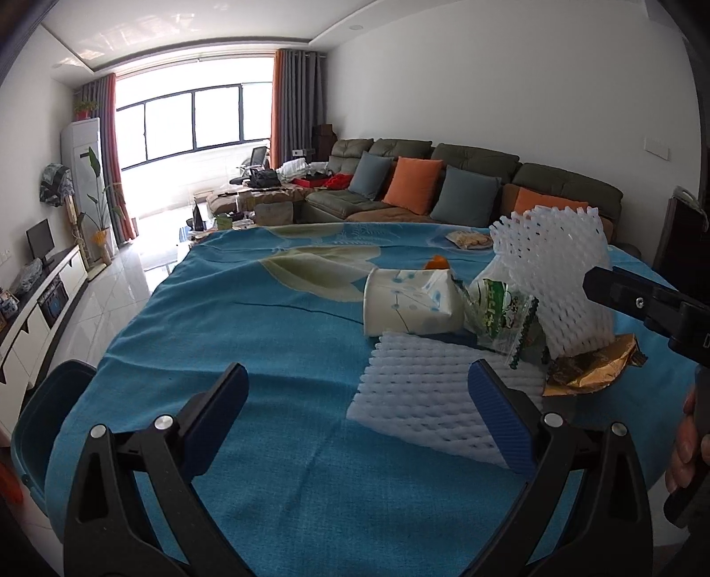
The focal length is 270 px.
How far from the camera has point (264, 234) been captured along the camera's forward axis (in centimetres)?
40.1

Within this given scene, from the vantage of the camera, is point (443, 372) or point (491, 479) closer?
point (491, 479)

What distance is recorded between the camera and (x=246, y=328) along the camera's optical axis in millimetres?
213

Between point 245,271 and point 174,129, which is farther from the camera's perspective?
point 174,129

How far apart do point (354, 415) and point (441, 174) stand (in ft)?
6.13

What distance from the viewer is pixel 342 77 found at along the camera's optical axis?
2.82m

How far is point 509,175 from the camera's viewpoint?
56.82 inches

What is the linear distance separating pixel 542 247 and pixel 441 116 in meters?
2.29

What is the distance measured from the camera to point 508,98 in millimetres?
1346

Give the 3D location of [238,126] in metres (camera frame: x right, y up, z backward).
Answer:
(-2.186, 2.921, -4.020)

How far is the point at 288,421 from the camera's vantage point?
0.14m

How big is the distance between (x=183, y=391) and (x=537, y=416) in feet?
0.63

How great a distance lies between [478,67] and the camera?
4.658ft

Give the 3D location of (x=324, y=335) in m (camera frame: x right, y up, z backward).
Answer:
(-0.027, -0.039, -0.210)

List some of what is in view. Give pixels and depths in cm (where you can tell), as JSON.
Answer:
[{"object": "blue tablecloth", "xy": [266, 346], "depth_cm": 19.4}, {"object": "crushed paper cup", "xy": [408, 306], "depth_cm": 19.6}, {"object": "flat white foam net", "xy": [422, 395]}, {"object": "dark teal bin", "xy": [40, 422]}, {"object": "green-printed clear wrapper", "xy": [506, 315]}, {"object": "upright white foam net", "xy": [555, 275]}]

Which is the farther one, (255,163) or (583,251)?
(255,163)

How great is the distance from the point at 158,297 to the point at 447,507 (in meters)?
0.31

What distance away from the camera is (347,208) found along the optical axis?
1853mm
